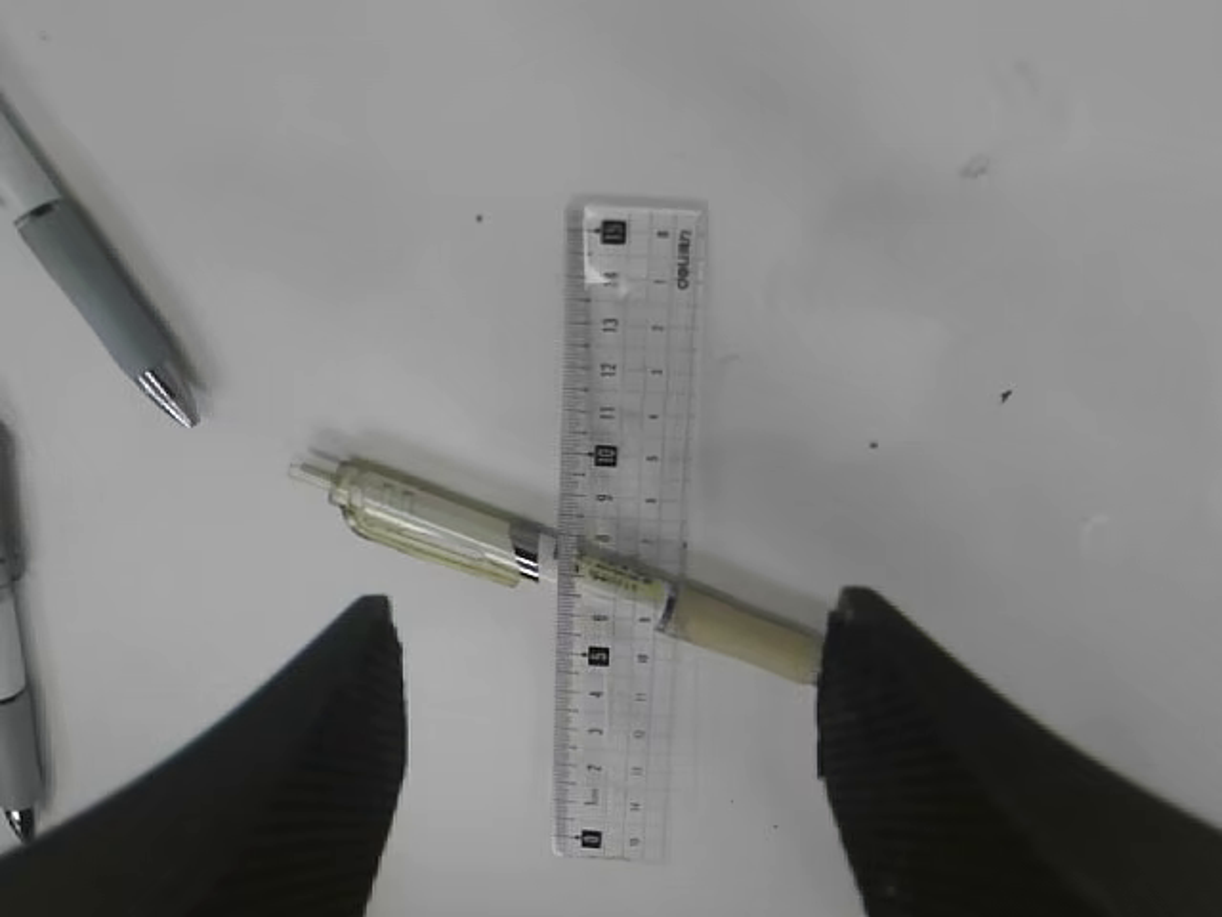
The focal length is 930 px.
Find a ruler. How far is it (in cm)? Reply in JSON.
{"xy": [634, 287], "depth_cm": 20.5}
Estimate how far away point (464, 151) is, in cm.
19.8
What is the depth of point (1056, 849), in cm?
6.6
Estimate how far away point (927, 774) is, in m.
0.086
